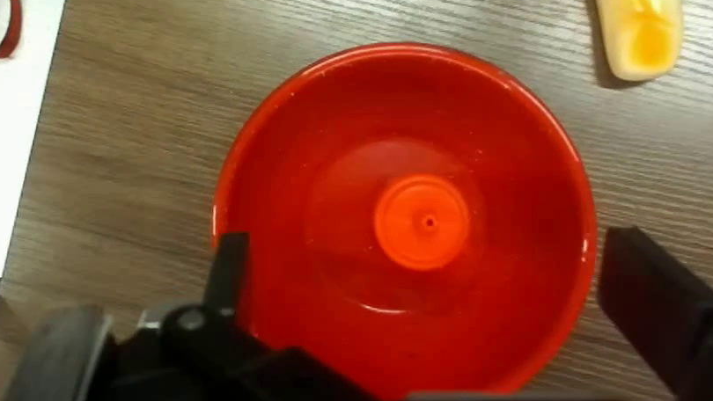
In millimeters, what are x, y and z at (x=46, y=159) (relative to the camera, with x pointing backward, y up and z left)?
(-338, 22, 167)

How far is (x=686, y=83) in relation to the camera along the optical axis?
0.320 meters

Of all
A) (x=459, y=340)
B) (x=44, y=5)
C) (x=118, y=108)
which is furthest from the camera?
(x=44, y=5)

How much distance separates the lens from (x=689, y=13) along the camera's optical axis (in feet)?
1.043

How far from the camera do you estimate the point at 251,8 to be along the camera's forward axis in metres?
0.330

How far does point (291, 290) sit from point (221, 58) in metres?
0.126

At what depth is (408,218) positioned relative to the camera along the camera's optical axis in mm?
326

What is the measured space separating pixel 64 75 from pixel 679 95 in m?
0.312

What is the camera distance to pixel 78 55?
1.100ft

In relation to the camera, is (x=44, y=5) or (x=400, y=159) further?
(x=44, y=5)

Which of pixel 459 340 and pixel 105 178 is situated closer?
pixel 459 340

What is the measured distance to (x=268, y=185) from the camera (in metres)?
0.305

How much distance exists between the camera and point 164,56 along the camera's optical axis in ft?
1.094

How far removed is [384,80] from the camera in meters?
0.289

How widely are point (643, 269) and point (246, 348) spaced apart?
0.091 metres

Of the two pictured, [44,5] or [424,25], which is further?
[44,5]

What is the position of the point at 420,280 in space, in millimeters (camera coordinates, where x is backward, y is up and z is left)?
(-327, -40, -32)

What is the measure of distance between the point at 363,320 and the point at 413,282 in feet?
0.102

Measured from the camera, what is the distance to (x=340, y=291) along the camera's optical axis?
329 mm

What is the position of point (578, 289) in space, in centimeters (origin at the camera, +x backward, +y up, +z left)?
(-27.9, -3.7, -9.3)

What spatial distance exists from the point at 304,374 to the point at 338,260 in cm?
23.6

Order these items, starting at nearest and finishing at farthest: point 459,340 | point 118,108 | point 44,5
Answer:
point 459,340
point 118,108
point 44,5

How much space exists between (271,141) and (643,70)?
17.3 centimetres
